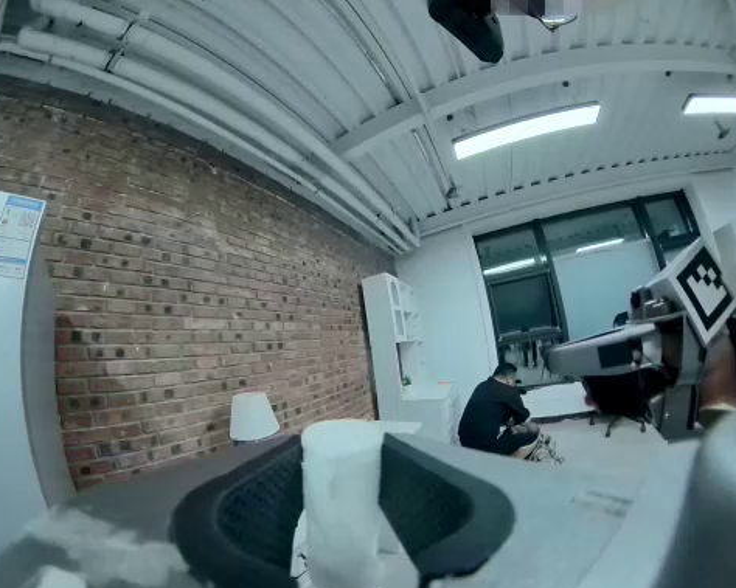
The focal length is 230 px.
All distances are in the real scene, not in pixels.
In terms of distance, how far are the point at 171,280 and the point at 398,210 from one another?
8.122 feet

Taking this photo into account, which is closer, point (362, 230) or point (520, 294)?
point (362, 230)

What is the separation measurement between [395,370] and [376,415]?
49.2 centimetres

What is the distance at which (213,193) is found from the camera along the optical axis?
1.070 meters

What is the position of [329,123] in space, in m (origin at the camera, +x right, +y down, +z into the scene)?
(-0.243, -1.275, 1.531)

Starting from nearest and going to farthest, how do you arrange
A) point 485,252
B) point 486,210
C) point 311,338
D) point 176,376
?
point 176,376 → point 311,338 → point 486,210 → point 485,252

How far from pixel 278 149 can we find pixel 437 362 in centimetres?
271.9

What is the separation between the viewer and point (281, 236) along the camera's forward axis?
4.855ft

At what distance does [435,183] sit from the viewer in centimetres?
246.4

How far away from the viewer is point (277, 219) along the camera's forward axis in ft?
4.859

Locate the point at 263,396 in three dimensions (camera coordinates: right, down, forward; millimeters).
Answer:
(-434, 432, 862)

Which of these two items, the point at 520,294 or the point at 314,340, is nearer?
the point at 314,340

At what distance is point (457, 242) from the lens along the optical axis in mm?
2978

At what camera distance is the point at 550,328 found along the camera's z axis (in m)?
2.652

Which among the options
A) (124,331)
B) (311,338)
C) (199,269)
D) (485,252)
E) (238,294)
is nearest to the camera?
(124,331)

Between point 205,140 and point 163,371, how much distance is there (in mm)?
1305

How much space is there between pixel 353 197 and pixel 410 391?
1775 mm

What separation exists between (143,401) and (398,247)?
2.914 m

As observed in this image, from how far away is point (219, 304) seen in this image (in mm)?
981

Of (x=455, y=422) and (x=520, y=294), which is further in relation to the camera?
(x=520, y=294)

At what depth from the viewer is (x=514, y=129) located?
4.425 ft

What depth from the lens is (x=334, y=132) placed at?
1631 millimetres

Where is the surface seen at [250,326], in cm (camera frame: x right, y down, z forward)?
(-60.8, 16.6, 111.1)
